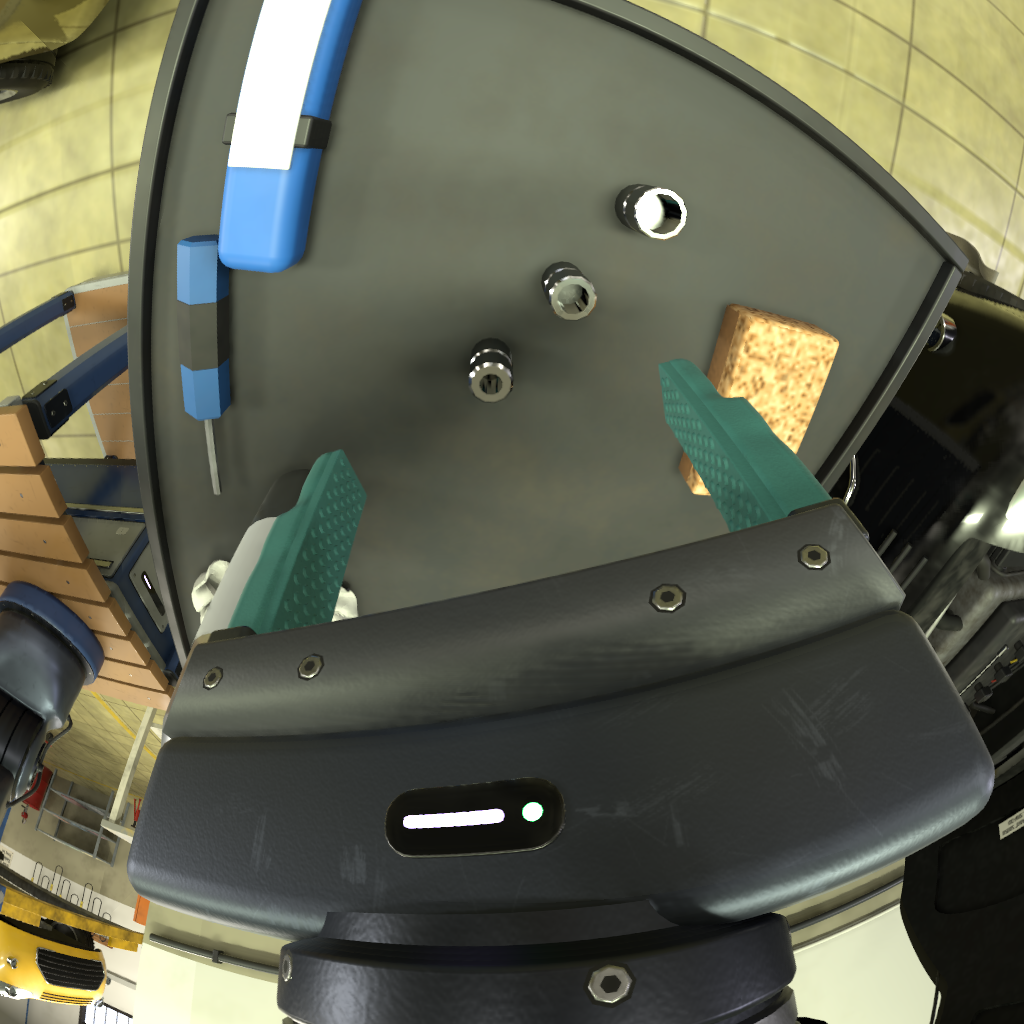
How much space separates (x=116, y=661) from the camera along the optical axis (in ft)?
1.869

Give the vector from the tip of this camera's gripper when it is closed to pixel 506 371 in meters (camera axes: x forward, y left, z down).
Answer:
(0.068, 0.000, -0.039)

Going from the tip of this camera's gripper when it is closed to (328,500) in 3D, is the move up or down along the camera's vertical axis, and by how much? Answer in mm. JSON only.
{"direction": "down", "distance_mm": 21}

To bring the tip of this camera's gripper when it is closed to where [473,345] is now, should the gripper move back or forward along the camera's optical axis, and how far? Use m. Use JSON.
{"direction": "forward", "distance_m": 0.097}

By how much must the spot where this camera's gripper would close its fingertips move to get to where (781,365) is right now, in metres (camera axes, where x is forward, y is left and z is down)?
(0.076, -0.144, -0.052)

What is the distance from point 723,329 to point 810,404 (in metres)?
0.066

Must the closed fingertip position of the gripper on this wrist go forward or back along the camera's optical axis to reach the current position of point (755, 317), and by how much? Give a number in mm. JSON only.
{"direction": "forward", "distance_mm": 62}

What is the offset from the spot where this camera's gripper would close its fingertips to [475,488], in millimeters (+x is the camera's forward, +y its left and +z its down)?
(155, 20, 10)

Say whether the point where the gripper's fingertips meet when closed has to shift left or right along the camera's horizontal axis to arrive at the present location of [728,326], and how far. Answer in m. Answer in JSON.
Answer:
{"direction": "right", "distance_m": 0.116}

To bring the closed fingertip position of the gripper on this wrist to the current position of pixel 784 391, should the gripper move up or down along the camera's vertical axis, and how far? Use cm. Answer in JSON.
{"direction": "up", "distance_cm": 4.0}

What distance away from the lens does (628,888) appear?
0.034m

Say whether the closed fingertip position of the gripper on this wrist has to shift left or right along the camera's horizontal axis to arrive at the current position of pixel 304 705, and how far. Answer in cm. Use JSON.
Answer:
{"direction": "left", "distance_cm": 2.6}

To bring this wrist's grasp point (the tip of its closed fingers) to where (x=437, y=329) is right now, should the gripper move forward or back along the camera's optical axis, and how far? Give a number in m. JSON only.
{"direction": "forward", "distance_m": 0.091}

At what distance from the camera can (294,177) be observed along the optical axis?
163mm

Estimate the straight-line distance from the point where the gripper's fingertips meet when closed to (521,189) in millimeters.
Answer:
134

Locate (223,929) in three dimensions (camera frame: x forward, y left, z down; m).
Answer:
(1.026, 0.946, 1.369)

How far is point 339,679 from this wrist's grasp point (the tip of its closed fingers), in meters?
0.102

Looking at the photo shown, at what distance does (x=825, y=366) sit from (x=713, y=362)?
0.065 metres

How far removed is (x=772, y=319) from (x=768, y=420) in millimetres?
57

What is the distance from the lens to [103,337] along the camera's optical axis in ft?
2.911
